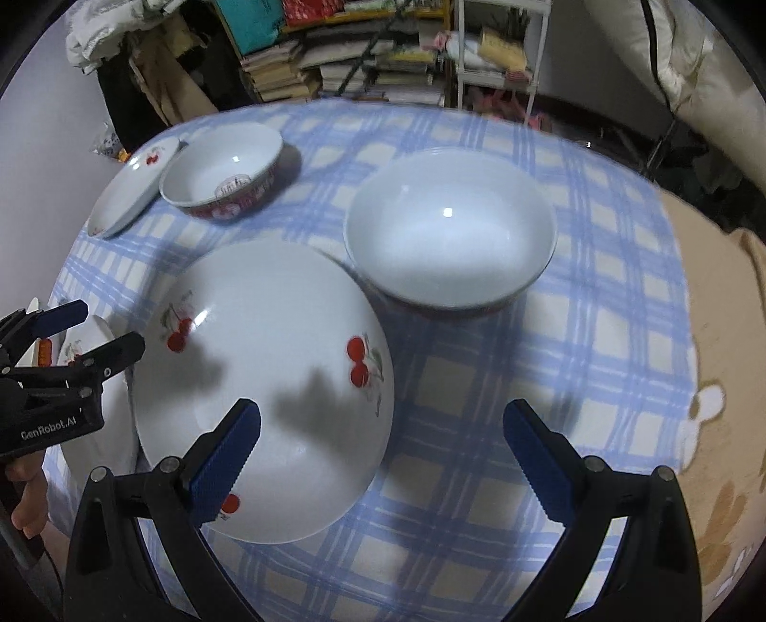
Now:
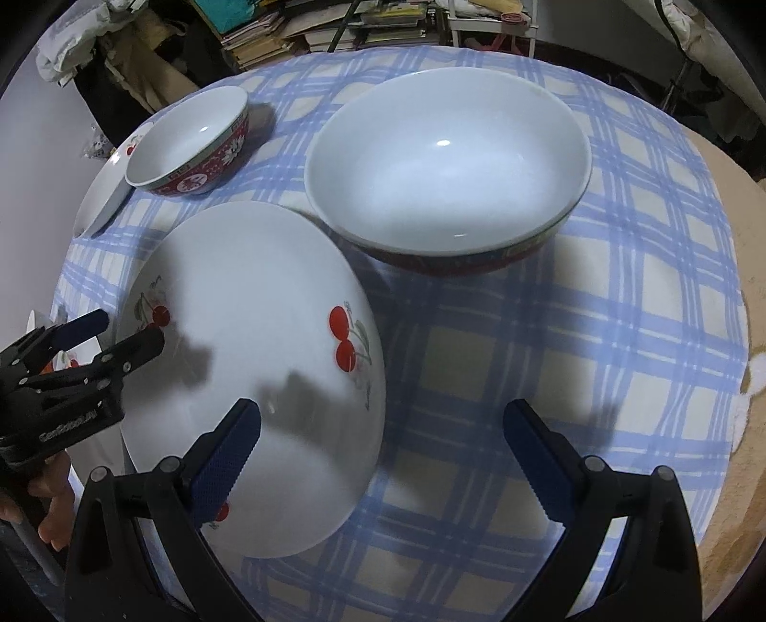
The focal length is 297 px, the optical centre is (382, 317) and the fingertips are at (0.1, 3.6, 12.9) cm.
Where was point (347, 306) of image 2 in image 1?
[365, 336]
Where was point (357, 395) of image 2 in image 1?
[368, 405]
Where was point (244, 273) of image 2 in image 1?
[271, 300]
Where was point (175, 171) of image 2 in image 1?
[217, 200]
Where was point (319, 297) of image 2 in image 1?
[340, 327]
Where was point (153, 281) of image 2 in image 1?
[183, 294]
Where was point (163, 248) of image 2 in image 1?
[197, 267]
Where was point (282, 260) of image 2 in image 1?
[310, 293]
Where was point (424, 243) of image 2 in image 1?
[430, 295]
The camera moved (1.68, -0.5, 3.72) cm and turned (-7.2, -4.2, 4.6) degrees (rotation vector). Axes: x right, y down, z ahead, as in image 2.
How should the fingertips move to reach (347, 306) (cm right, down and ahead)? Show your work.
Match in image 1: (365, 336)
Lens distortion: small
Without the rotation = (365, 336) rotated by (7.2, 4.2, -4.6) degrees = (387, 299)
Parallax in x = 387 − 347 = 40 px
Pixels from centre = 387 − 382 = 5 px
Depth = (focal length × move right − pixels from centre × move ahead) / parallax = (297 × 1.68 − 5 × 3.72) / 40 = (498.96 − 18.6) / 40 = 480.36 / 40 = 12.0 cm
Right of the camera = (x − centre x) × depth / focal length = (347 − 382) × 12.0 / 297 = -1.4 cm
Down from the camera = (y − centre y) × depth / focal length = (306 − 317) × 12.0 / 297 = -0.4 cm
From the fingertips = (right, down, depth) − fingertips = (-1.4, -0.4, 12.0) − (0.1, 3.6, 12.9) = (-1.5, -4.0, -0.9) cm
If I closed now, would that point be between the fingertips? no
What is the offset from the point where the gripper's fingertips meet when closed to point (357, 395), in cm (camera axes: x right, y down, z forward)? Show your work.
Match in image 1: (368, 405)
Lens distortion: small
Without the rotation = (368, 405) rotated by (7.2, 4.2, -4.6) degrees = (395, 366)
Parallax in x = 395 − 357 = 38 px
Pixels from centre = 395 − 382 = 13 px
Depth = (focal length × move right − pixels from centre × move ahead) / parallax = (297 × 1.68 − 13 × 3.72) / 38 = (498.96 − 48.36) / 38 = 450.6 / 38 = 11.9 cm
Right of the camera = (x − centre x) × depth / focal length = (357 − 382) × 11.9 / 297 = -1.0 cm
Down from the camera = (y − centre y) × depth / focal length = (395 − 317) × 11.9 / 297 = 3.1 cm
From the fingertips = (right, down, depth) − fingertips = (-1.0, 3.1, 11.9) − (0.1, 3.6, 12.9) = (-1.1, -0.5, -1.0) cm
If I closed now, would that point be between the fingertips? yes
